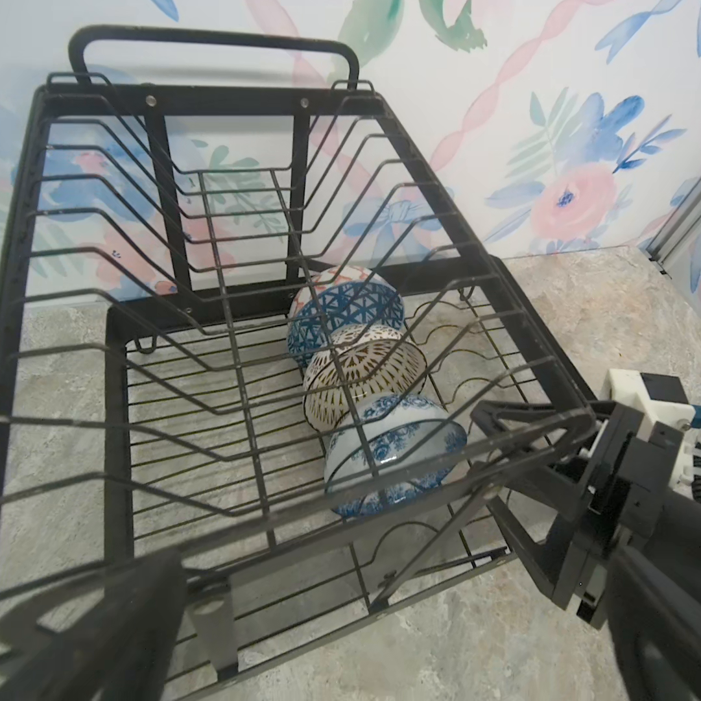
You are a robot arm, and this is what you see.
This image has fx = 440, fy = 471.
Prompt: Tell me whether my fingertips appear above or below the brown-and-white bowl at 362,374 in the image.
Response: In the image, the fingertips are below the brown-and-white bowl at 362,374.

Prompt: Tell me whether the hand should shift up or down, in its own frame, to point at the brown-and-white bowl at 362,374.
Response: You'd move down.

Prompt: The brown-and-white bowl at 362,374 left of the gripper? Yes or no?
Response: yes

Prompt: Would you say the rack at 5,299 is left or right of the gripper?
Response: Left.

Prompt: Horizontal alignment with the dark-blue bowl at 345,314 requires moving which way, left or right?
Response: Easy: left.

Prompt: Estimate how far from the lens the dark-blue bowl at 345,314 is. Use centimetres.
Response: I'd say 38 cm.

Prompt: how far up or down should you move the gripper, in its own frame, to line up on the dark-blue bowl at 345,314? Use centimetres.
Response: Go 8 cm down.

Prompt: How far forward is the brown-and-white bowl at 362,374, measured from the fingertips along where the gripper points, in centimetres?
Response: Something like 24 cm.

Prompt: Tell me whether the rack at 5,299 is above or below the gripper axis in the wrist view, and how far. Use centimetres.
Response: That's 2 cm up, gripper frame.

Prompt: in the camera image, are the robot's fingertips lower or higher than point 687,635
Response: In the camera image, the robot's fingertips appear higher than point 687,635.

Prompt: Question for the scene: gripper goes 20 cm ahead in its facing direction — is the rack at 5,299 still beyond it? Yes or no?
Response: no

